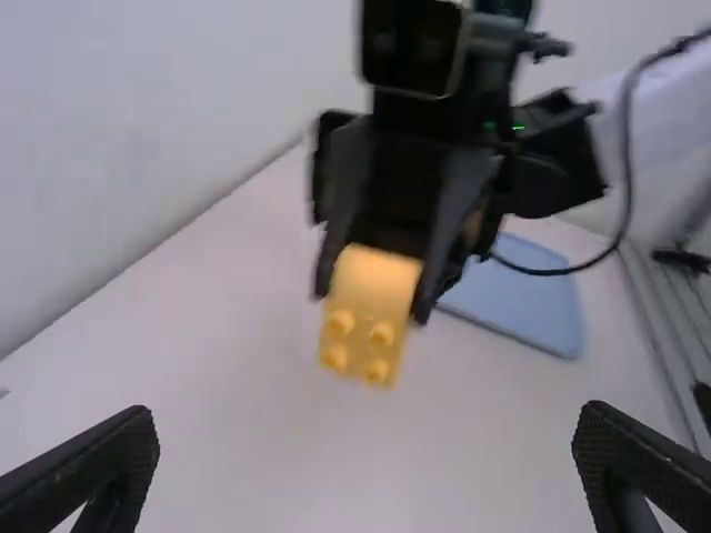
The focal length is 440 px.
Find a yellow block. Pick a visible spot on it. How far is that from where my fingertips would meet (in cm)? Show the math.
Where the fingertips would meet: at (367, 428), depth: about 9.5 cm
Yellow block: at (372, 317), depth: about 15.5 cm
Ahead = object depth - fingertip depth = 15.5 - 9.5 = 6.0 cm
Right of the fingertips: about 0.2 cm
Down from the fingertips: about -1.8 cm
Distance = sqrt(ahead^2 + right^2 + down^2) = sqrt(6.0^2 + 0.2^2 + (-1.8)^2) = 6.3 cm
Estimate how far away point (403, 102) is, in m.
0.207
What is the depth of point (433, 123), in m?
0.208
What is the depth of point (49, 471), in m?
0.064
